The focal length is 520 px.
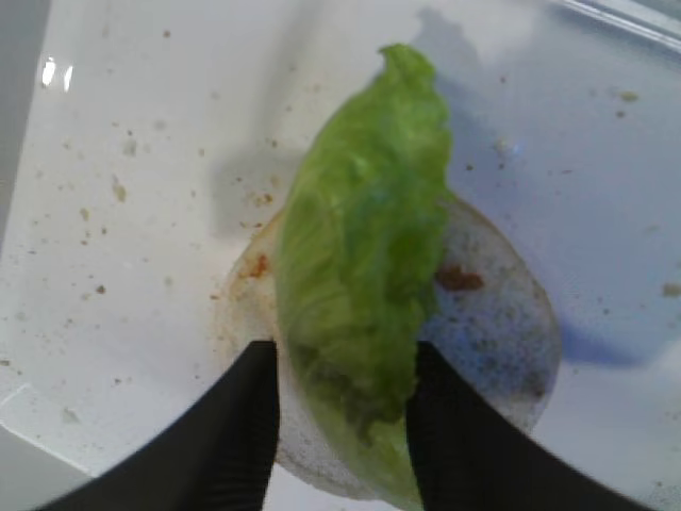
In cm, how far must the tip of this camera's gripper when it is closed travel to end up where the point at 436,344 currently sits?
2.6

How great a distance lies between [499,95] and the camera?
119 millimetres

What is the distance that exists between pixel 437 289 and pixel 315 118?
0.169 ft

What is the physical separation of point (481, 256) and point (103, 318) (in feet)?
0.386

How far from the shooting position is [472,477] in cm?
6.9

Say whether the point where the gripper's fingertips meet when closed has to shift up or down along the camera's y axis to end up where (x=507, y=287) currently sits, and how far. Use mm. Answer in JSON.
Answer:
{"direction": "up", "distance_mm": 22}

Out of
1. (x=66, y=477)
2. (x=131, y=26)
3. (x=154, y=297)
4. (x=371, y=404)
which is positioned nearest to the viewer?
(x=371, y=404)

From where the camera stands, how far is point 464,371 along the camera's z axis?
13.0cm

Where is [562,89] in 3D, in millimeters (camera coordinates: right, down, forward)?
(49, -33, 116)

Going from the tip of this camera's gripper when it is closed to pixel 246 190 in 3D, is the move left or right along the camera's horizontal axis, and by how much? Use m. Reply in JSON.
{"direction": "left", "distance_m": 0.026}

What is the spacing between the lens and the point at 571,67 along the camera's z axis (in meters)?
0.114

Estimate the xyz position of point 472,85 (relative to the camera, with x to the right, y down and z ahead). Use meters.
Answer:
(0.030, -0.035, 0.119)

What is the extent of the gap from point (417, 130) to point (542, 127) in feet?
0.116

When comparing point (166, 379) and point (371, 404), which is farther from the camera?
point (166, 379)

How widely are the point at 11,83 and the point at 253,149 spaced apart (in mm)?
68

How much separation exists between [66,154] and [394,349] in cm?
10.7

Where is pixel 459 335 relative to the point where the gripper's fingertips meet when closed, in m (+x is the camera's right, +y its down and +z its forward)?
(0.029, -0.009, 0.008)

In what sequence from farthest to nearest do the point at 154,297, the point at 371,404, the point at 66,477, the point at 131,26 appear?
the point at 66,477 > the point at 154,297 > the point at 131,26 > the point at 371,404

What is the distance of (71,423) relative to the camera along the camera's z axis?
0.184 m

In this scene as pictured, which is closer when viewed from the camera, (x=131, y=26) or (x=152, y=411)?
(x=131, y=26)

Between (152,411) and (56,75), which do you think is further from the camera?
(152,411)

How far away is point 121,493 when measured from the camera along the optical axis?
0.064 metres

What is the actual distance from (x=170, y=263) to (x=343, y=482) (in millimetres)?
80

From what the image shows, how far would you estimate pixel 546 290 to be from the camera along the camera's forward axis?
13.3cm

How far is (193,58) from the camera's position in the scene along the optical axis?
130 mm

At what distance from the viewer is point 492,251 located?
0.121 m

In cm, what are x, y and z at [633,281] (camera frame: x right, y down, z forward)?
(7.1, 1.0, 12.8)
